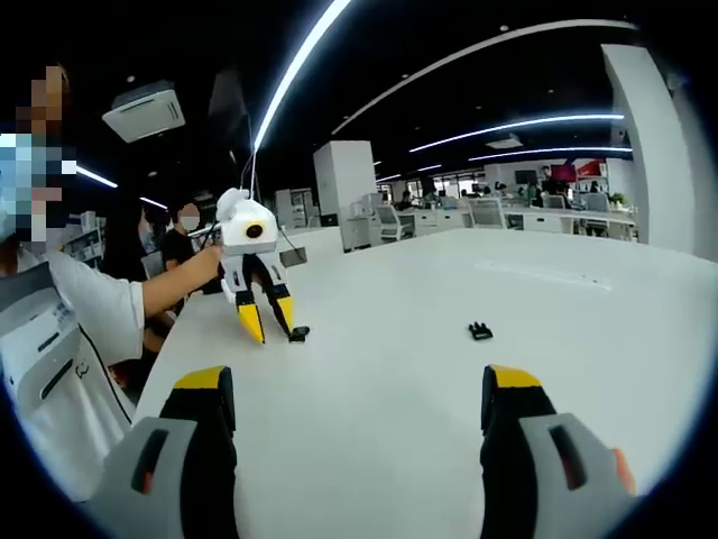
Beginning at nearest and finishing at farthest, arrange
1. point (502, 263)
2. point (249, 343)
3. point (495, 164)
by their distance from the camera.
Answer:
point (249, 343) → point (502, 263) → point (495, 164)

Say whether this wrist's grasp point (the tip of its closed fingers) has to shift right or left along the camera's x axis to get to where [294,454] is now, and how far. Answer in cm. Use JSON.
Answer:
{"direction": "left", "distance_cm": 5.2}

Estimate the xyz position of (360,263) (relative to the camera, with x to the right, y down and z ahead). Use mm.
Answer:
(7, -16, 622)

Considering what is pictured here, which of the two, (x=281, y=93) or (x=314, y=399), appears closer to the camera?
(x=314, y=399)

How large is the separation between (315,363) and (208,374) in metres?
0.141

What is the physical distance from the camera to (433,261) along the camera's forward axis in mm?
532

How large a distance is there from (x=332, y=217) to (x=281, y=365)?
492.0 centimetres

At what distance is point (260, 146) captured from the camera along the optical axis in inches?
171.36

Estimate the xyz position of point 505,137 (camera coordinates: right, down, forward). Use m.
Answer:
(3.427, -3.070, 4.101)

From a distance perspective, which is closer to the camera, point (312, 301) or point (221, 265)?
point (221, 265)

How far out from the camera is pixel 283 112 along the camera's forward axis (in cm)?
320.8

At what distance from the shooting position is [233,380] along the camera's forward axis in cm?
19.4

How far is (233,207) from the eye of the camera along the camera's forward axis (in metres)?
0.277

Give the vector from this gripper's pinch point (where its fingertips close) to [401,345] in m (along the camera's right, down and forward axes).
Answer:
(0.032, 0.021, 0.101)

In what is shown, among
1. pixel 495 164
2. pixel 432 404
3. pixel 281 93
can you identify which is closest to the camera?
pixel 432 404

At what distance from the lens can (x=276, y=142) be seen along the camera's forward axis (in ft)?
14.129

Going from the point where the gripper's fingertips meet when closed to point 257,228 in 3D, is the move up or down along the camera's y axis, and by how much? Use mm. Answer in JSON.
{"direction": "up", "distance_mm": 109}

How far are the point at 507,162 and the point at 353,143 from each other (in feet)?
11.980

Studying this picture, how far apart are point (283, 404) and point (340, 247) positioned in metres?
2.198

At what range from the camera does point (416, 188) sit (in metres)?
5.133

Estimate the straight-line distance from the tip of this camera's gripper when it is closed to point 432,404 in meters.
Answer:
0.061

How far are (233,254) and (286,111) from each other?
4.033m

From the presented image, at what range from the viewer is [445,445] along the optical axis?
4.21 inches

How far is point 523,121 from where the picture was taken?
308.5 cm

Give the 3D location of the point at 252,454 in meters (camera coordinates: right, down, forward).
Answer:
(-0.070, 0.123, 0.110)

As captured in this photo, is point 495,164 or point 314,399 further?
point 495,164

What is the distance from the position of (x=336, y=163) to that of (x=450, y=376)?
4.991 metres
